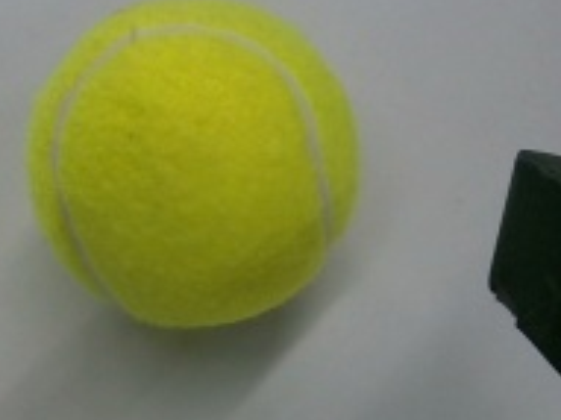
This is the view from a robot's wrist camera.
What's the camera depth reading for the tennis ball located at <192, 160>?
=> About 10.2 cm from the camera.
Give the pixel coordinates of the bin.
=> I'd need a view that shows the bin, and this one doesn't.
Can you tell how far pixel <27, 30> is from the camera?
=> The camera is 18.0 cm from pixel <27, 30>.
Pixel <251, 254> is how far from the camera?
=> That's 11.1 cm.
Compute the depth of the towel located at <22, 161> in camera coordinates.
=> I'd need a view that shows the towel, and this one doesn't.
